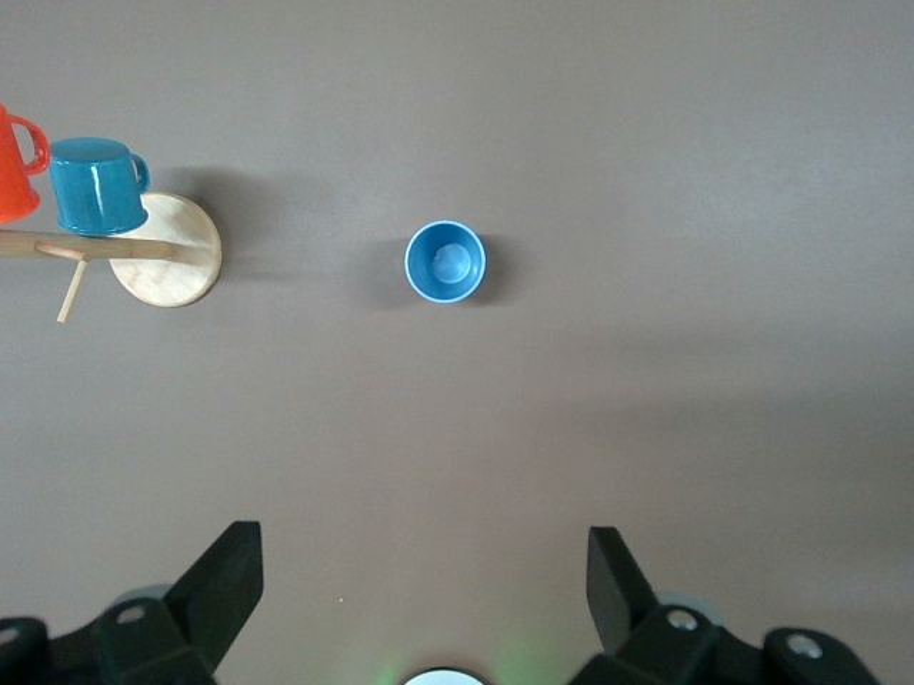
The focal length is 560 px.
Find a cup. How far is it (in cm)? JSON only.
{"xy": [100, 179], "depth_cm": 48.1}
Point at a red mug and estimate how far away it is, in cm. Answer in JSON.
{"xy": [20, 199], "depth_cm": 38.9}
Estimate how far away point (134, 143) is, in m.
0.626
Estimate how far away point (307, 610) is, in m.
0.712
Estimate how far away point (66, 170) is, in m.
0.468
